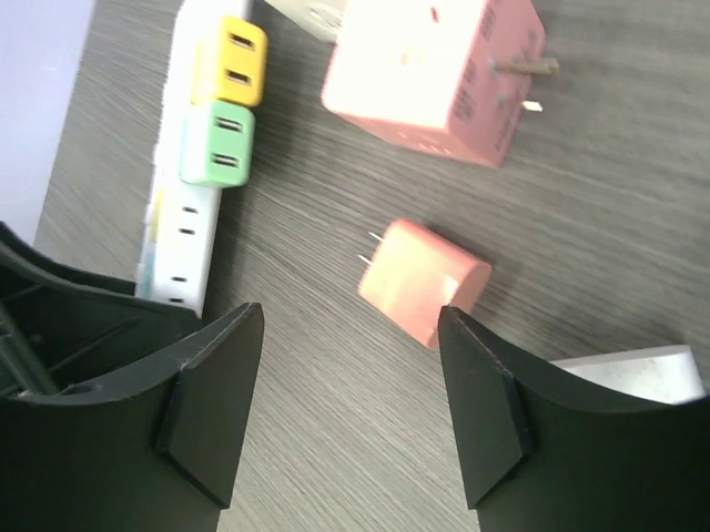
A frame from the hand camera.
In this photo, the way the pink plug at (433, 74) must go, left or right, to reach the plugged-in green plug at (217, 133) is left.
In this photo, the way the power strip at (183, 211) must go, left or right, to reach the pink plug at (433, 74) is right.
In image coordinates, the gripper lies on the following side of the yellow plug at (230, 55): right.
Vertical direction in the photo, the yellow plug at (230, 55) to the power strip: down.
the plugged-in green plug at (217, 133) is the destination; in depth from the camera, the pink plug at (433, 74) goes farther
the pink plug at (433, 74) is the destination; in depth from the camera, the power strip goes closer
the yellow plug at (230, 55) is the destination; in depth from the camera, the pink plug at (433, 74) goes farther
